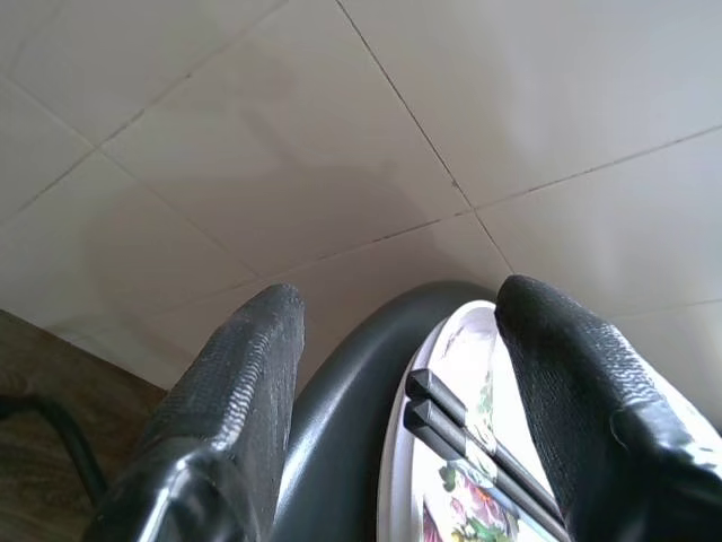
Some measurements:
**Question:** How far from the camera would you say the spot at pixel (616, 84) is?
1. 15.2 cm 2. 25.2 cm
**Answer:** 2.

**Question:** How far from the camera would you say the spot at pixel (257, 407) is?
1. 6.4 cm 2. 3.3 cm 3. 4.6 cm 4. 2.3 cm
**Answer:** 1.

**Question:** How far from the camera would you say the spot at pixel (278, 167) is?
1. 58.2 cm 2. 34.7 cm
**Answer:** 2.

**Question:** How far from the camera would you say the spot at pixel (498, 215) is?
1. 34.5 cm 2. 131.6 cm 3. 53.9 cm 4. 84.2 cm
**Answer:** 1.

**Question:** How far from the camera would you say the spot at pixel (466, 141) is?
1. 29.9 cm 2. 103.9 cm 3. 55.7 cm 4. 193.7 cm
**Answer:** 1.

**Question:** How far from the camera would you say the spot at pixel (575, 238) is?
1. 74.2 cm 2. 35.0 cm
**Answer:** 2.

